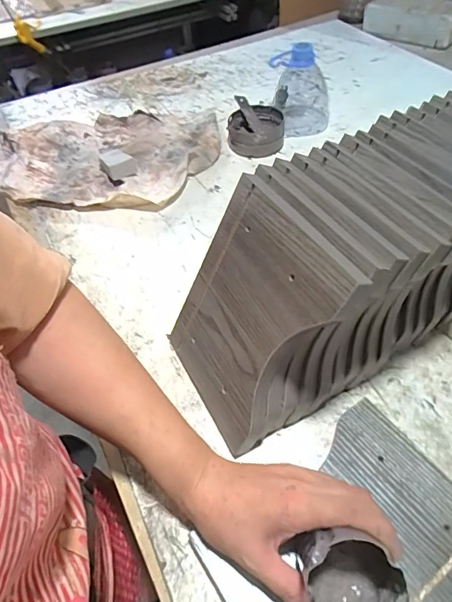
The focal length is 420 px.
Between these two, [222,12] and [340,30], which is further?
[222,12]

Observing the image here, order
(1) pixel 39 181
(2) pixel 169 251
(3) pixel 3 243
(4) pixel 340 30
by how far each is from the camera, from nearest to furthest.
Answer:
(3) pixel 3 243 < (2) pixel 169 251 < (1) pixel 39 181 < (4) pixel 340 30

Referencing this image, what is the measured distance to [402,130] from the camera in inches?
14.87

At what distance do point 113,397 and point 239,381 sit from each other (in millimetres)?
107

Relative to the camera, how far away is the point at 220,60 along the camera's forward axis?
982 millimetres

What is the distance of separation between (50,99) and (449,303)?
87.8 cm

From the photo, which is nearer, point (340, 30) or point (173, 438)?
point (173, 438)

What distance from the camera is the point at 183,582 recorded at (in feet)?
1.019

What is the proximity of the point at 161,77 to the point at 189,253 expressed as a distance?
59.8cm

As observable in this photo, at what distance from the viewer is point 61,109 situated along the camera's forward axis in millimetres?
865

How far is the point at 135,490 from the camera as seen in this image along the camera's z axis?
1.165 ft

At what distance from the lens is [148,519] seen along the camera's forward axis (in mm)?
340

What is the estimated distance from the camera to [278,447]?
37.4 centimetres

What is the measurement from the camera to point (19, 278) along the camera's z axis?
0.264 metres

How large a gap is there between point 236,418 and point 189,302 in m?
0.121

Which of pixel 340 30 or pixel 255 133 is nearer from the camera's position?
pixel 255 133

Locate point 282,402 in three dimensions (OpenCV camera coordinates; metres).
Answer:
(0.048, 0.087, 0.361)

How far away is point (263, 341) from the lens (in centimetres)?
32.9

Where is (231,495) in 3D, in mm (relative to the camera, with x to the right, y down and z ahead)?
(4, 136, 293)

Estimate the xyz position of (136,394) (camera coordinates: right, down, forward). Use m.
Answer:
(-0.067, 0.070, 0.315)

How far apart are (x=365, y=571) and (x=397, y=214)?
0.246 m

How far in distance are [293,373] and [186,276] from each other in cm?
21.9

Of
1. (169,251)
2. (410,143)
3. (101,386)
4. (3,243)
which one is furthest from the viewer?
(169,251)
